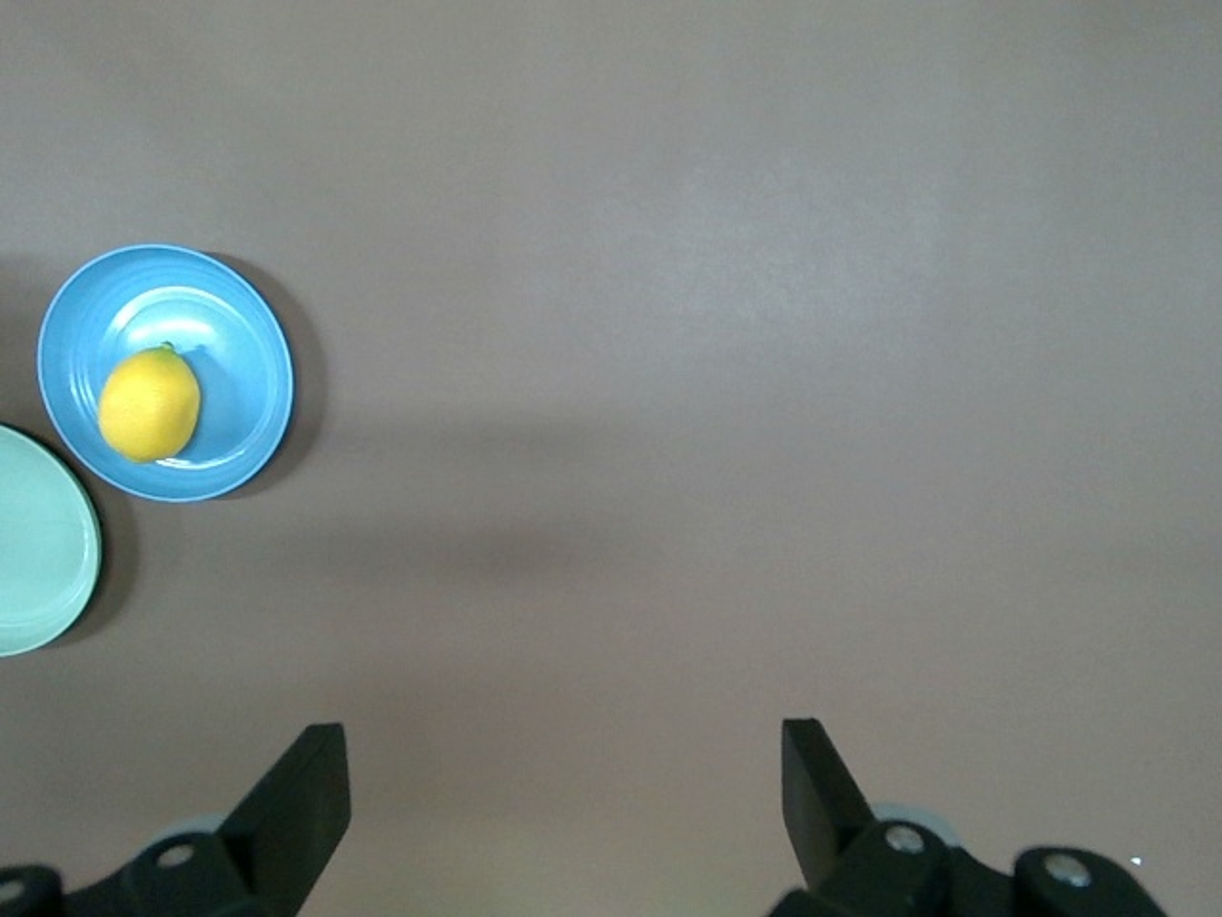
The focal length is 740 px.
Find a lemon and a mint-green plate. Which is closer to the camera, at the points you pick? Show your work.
Lemon: pixel (149, 392), depth ~ 54.3 cm
Mint-green plate: pixel (48, 520), depth ~ 60.8 cm
Compare the depths: 54.3 < 60.8
Answer: lemon
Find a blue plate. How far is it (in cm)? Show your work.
Location: (138, 297)
Edges: (166, 245), (166, 499)
Span in pixels = 499 - 245 = 254 px
True span ~ 19.9 cm
Depth = focal length * true span / span in pixels = 740 * 19.9 / 254 = 58.0 cm
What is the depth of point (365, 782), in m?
0.649
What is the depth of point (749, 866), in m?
0.652
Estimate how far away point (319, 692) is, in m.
0.636
